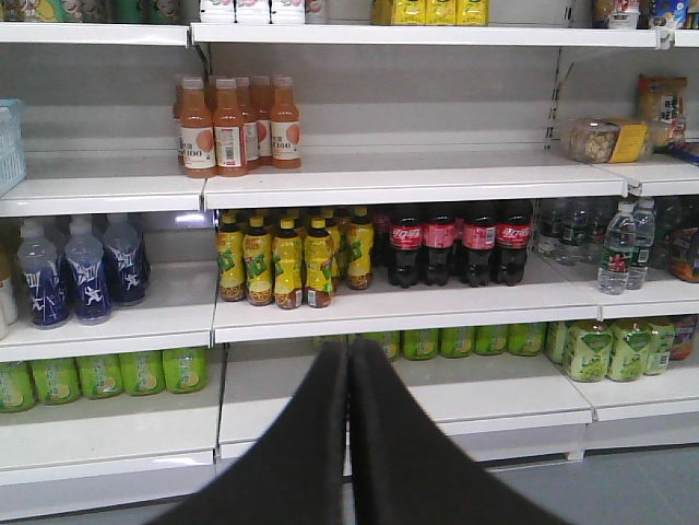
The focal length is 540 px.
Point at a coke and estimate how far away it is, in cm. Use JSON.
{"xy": [513, 230], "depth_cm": 129.0}
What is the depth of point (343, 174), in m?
1.19
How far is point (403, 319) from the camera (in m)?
1.21
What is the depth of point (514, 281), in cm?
135.0
